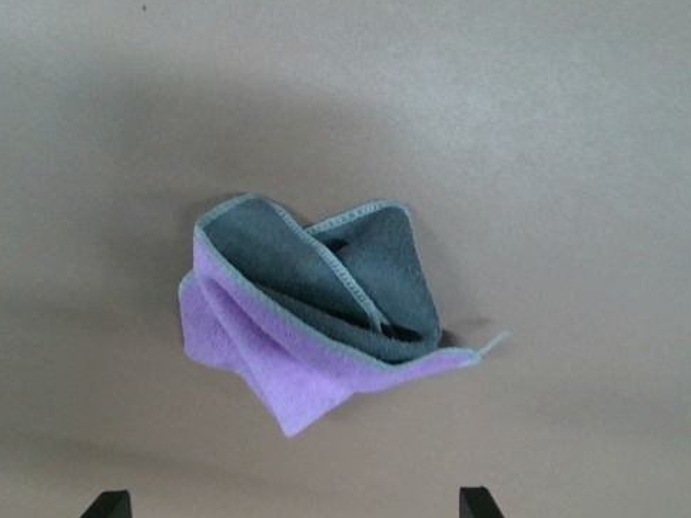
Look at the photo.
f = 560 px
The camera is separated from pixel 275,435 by 13.0 inches.
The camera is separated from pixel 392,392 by 12.6 inches.
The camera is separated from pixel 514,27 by 10.7 inches.
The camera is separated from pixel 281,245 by 11.0 inches.
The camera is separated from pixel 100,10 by 10.7 inches.
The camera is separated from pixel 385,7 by 10.6 inches.
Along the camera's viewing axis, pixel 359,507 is 13.4 inches out.
